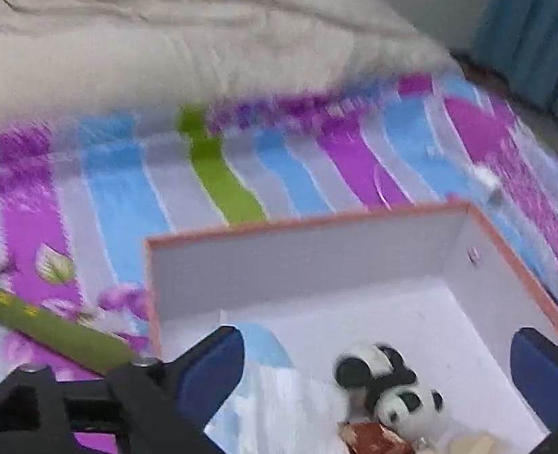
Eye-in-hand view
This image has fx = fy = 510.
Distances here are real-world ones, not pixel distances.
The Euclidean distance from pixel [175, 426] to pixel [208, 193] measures 55.6 cm.
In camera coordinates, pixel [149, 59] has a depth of 67.3 cm.
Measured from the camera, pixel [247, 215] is 60.1 cm away.
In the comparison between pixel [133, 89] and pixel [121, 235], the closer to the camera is pixel [121, 235].
